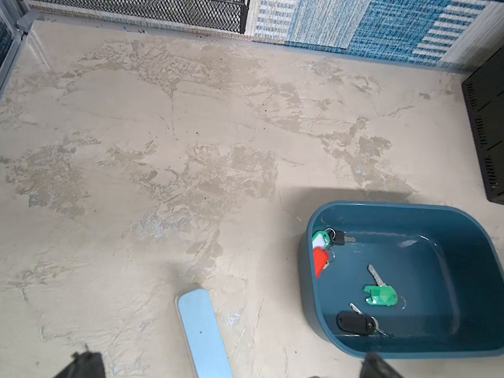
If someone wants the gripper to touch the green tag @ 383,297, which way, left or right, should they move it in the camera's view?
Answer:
right
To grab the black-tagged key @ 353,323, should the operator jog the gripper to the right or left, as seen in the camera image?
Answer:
right
